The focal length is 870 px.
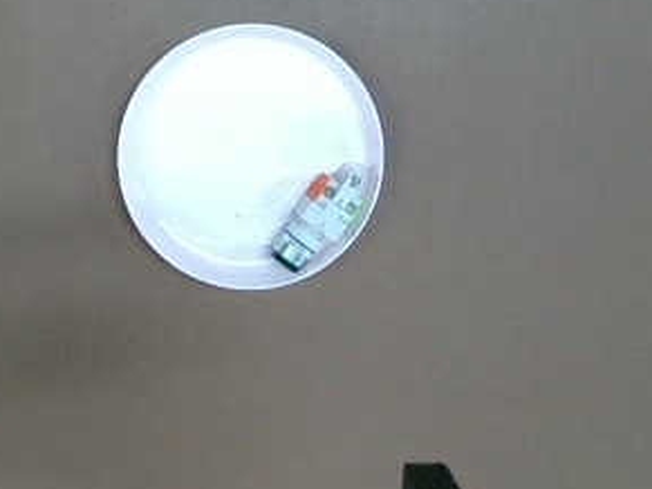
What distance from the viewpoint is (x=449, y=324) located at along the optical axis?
660mm

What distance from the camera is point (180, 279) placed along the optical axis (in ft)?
2.038

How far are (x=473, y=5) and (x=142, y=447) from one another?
39.8cm

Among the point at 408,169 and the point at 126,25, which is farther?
the point at 408,169

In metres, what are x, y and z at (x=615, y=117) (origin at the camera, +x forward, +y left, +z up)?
(0.650, -0.205, 0.092)

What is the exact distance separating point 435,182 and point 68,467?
33.9cm

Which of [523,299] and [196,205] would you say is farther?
[523,299]

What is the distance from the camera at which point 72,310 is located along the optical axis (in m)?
0.613

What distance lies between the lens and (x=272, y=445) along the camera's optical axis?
65.6 cm

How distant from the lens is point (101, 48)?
0.581m

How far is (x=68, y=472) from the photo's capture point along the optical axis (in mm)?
635

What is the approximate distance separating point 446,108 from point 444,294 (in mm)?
135

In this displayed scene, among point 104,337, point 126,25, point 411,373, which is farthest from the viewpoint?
point 411,373

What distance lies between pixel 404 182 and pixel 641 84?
0.185 metres

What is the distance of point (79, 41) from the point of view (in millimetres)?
578

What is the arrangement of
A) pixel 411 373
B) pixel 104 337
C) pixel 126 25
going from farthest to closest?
pixel 411 373 > pixel 104 337 > pixel 126 25

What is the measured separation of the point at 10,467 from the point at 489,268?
1.248 feet

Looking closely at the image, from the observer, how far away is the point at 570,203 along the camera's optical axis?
657mm

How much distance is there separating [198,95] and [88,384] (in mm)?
225

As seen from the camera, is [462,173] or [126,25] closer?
[126,25]

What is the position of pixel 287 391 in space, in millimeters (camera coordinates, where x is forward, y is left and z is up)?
(650, 30, -107)

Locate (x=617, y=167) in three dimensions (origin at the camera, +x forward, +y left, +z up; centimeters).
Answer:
(65.8, -20.8, 5.8)

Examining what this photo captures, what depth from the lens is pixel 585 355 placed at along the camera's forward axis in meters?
0.682
